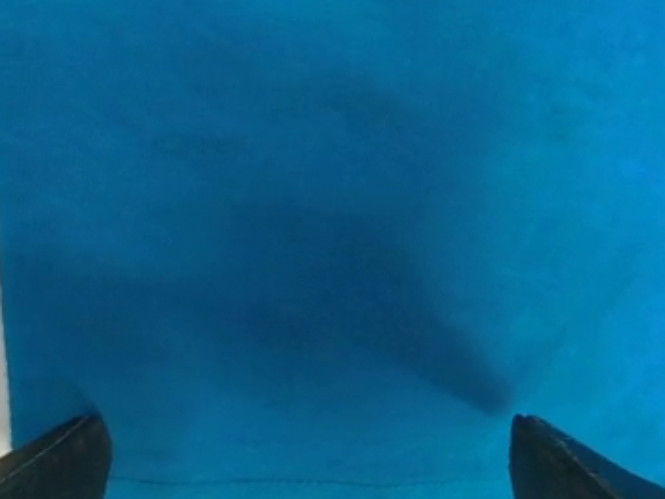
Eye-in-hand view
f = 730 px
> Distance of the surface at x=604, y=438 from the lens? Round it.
17cm
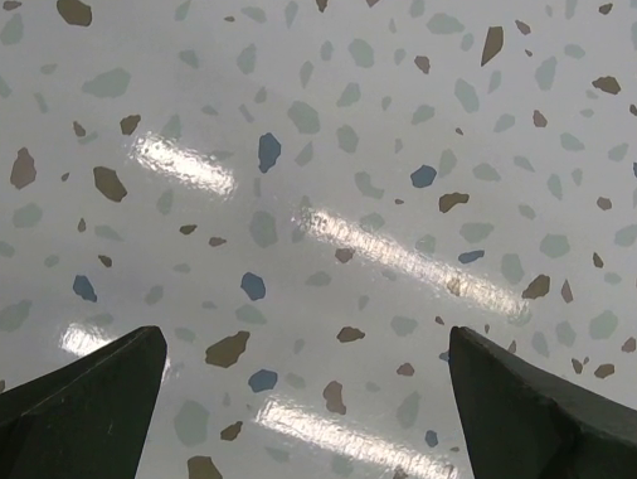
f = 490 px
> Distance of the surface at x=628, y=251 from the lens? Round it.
30cm
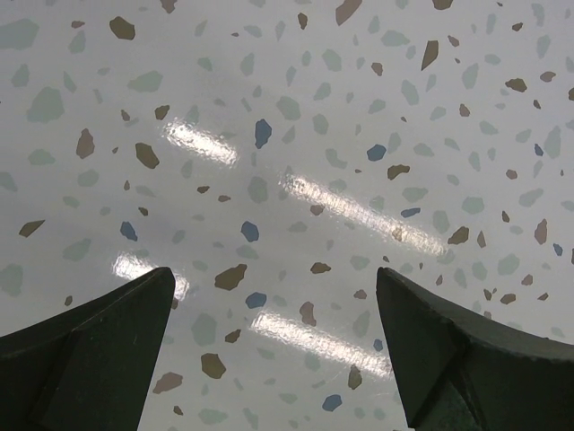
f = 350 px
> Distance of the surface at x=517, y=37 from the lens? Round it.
28cm
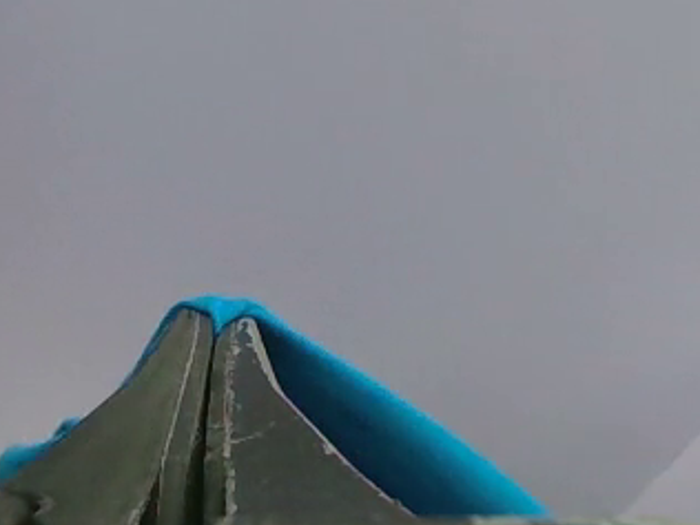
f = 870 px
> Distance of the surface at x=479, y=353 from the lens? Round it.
101cm
